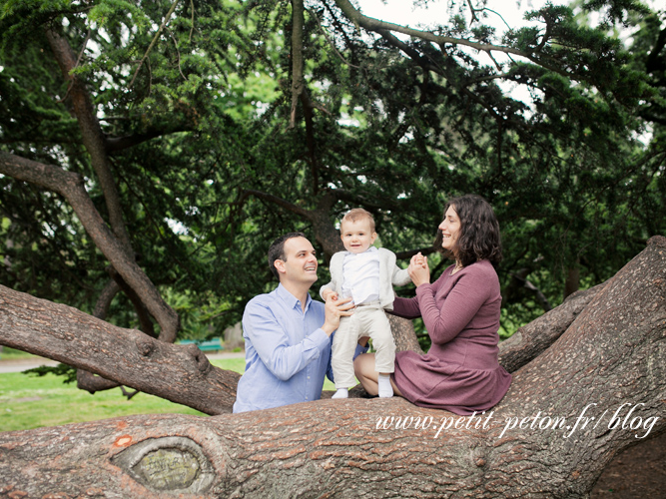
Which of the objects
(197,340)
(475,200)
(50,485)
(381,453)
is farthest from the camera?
(197,340)

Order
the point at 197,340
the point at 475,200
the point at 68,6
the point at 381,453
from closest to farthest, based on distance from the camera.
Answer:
the point at 381,453, the point at 475,200, the point at 68,6, the point at 197,340

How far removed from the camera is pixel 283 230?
7468 millimetres

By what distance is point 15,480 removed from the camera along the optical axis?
2119 millimetres

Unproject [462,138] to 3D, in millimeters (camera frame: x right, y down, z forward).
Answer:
(1595, -1367, 6366)

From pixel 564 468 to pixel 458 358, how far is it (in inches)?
30.4

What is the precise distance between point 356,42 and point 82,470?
15.5 ft

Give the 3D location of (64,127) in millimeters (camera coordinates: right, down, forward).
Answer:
(-3161, -1441, 6260)

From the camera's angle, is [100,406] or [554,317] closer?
[554,317]

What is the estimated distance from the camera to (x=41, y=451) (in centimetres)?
224

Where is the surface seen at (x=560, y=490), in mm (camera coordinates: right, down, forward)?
(1204, 1275, 2727)

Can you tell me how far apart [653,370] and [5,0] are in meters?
4.89

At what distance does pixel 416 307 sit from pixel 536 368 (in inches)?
37.4

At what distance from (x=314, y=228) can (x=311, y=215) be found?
16cm

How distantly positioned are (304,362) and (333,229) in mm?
3347

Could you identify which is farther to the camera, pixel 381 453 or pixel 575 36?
pixel 575 36

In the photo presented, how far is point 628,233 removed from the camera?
25.0 ft

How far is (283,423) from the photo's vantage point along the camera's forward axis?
2638 millimetres

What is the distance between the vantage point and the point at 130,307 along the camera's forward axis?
8.24 meters

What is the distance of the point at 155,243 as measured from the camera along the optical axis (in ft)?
25.9

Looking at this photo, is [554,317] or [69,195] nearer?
[554,317]

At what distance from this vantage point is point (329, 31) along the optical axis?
530cm

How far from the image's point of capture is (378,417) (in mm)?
2787
